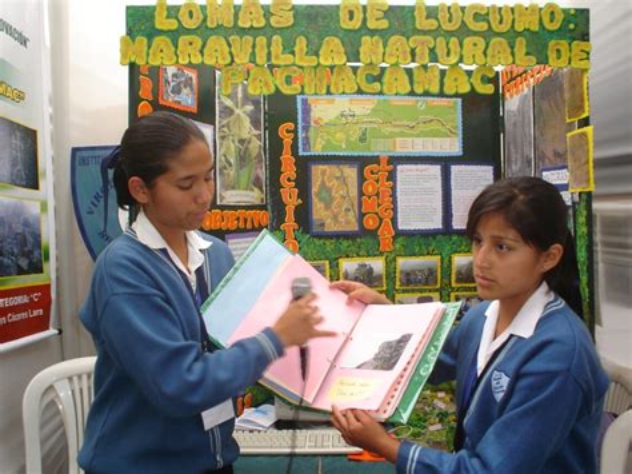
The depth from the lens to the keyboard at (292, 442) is 213.3 centimetres.
